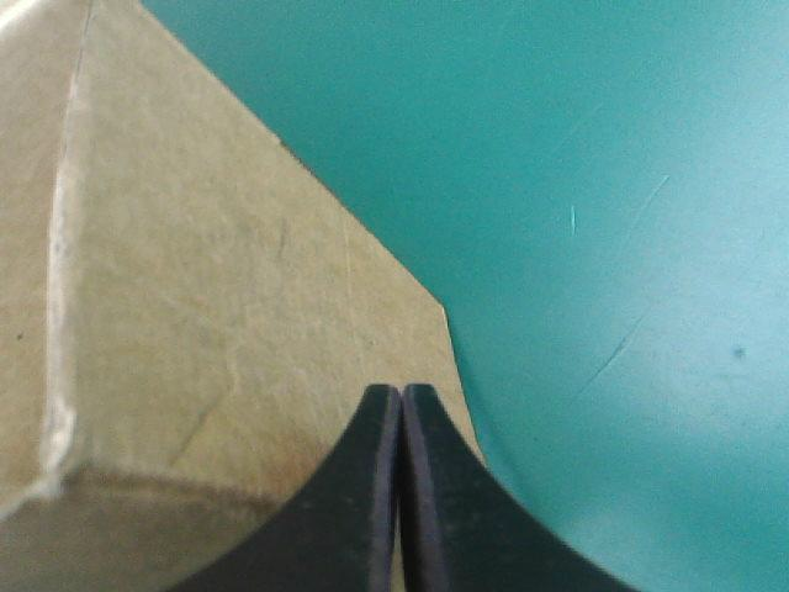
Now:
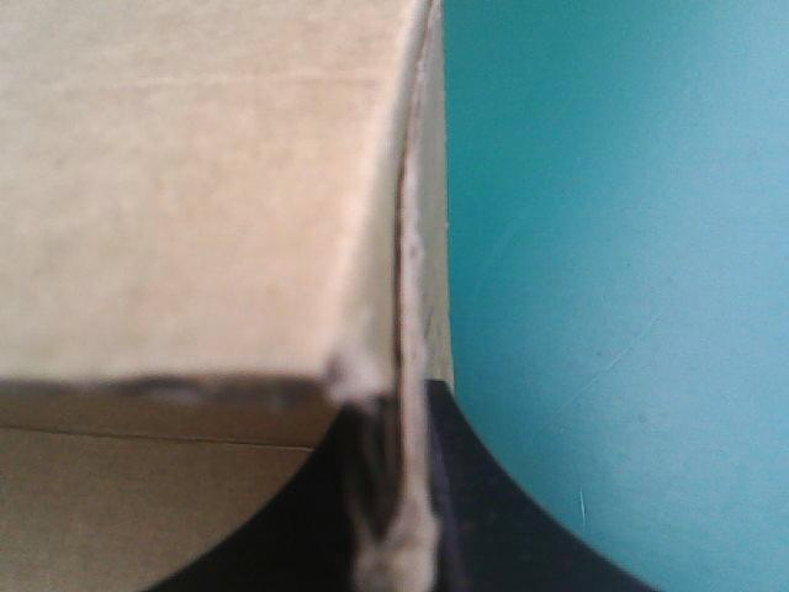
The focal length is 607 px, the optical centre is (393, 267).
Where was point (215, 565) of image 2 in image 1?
on the gripper
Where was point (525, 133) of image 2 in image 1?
out of view
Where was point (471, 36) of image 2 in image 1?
out of view
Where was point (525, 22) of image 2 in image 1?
out of view
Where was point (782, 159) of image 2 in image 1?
out of view
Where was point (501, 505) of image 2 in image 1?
on the gripper
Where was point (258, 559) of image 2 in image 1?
on the gripper
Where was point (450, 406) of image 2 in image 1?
on the gripper
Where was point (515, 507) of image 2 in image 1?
on the gripper
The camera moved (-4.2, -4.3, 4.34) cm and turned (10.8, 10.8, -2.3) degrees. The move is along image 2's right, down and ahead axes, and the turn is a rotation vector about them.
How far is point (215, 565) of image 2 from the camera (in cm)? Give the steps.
In image 1: it moves with the camera, so can't triangulate
Estimated depth ≈ 6.3 cm
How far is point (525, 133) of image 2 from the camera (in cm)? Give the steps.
In image 1: out of view, so can't triangulate
Estimated depth ≈ 27.8 cm
